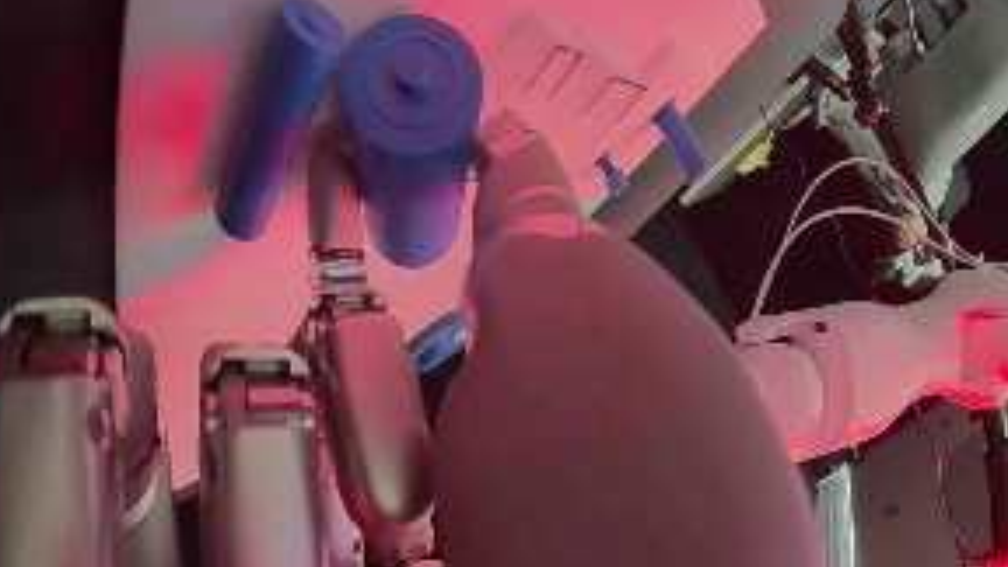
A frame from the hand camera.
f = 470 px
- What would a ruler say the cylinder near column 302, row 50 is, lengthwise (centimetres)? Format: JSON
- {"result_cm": 4.7}
